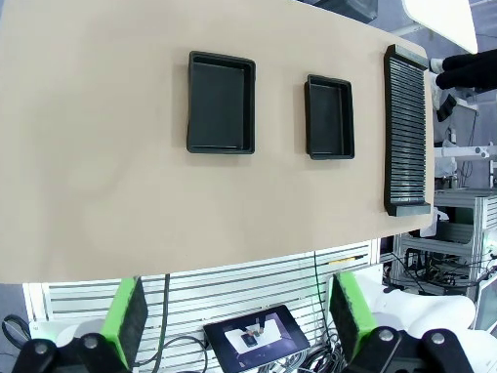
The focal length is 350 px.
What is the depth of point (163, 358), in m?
0.768
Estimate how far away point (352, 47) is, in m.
0.855
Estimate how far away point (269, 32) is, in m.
0.733
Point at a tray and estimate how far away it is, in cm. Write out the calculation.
Location: (222, 81)
Opposite edges: (189, 101), (253, 103)
Size in pixels = √((253 − 189)² + (103 − 101)²) = 64 px
Actual size ≈ 12.5 cm
Distance = focal length × actual size / size in pixels = 350 × 12.5 / 64 = 68.4 cm
